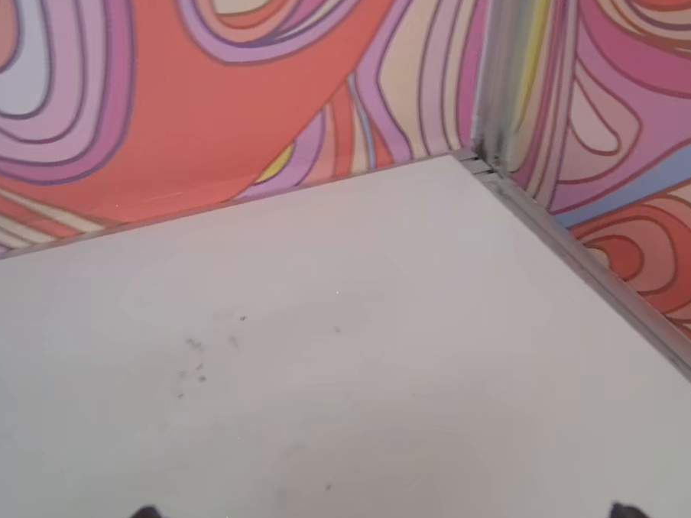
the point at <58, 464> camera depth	12.2 inches.
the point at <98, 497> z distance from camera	11.6 inches.
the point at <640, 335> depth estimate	14.3 inches.
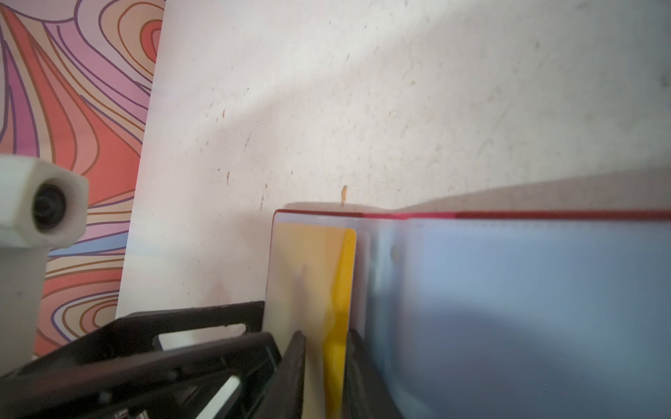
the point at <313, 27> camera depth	5.9 inches.
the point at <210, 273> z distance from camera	7.7 inches.
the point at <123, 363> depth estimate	2.7 inches.
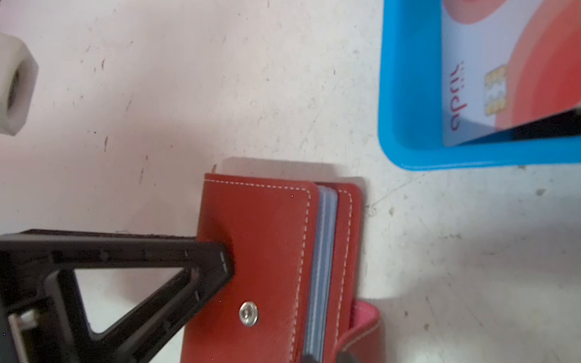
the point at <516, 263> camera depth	4.3 inches.
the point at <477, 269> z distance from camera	4.6 inches.
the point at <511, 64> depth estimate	3.4 inches.
